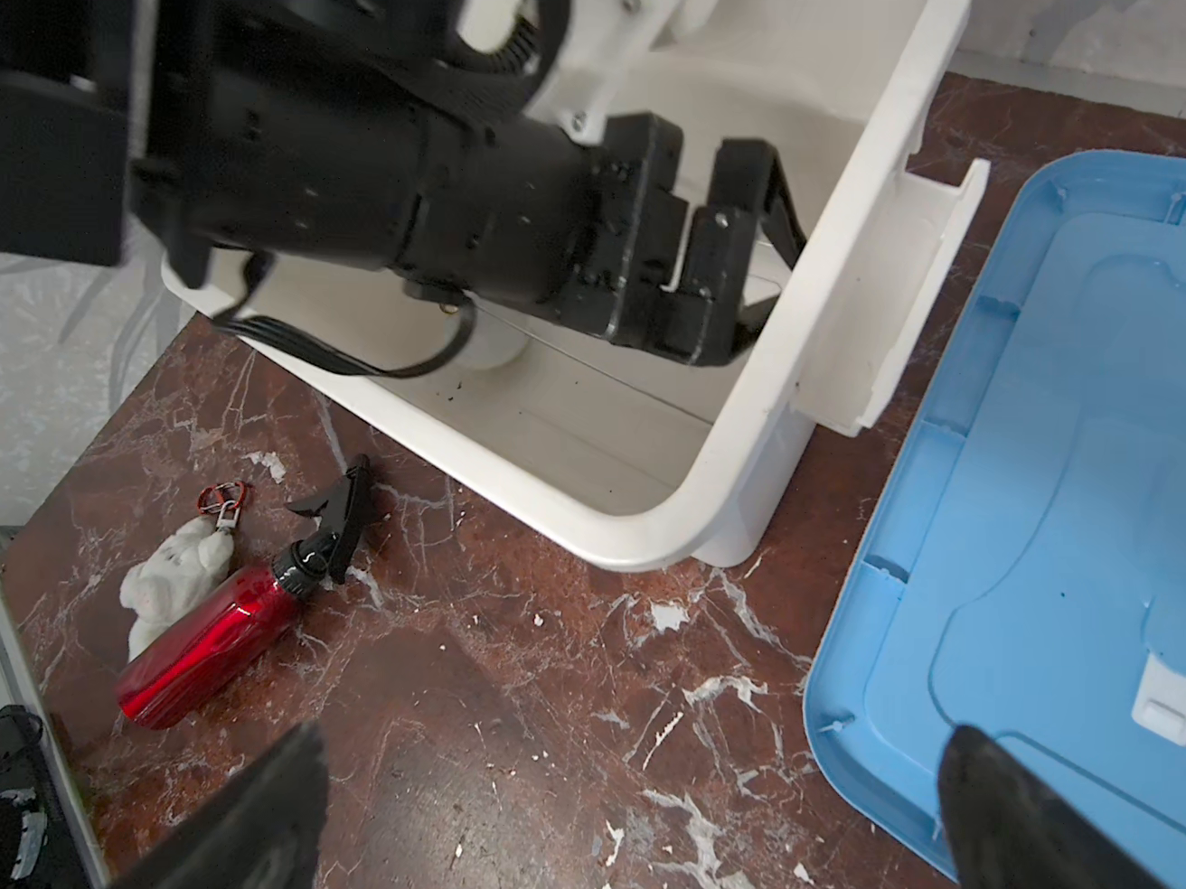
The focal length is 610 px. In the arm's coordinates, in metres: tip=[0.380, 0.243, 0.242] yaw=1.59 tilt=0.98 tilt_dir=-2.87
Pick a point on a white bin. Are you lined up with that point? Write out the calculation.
White bin: pixel (686, 491)
Where the gripper would land if lowered straight down: (789, 736)
Gap right in the picture ≈ -0.001 m
Gap up in the picture ≈ 0.059 m
Picture right, in the arm's axes = (cos(yaw), sin(yaw)) = (cos(1.59), sin(1.59)) = (-0.019, 1.000)
Picture up, in the arm's axes = (-sin(yaw), cos(yaw)) = (-1.000, -0.019)
Move = gap right × picture right + gap up × picture up = -0.001 × (-0.019, 1.000) + 0.059 × (-1.000, -0.019) = (-0.059, -0.002) m
Goal = tip + move = (0.380, 0.243) + (-0.059, -0.002) = (0.321, 0.241) m
Distance to move = √((-0.059)² + (-0.002)²) = 0.059 m
Lined up (within 0.02 m)? 0.059 ≥ 0.02, so no
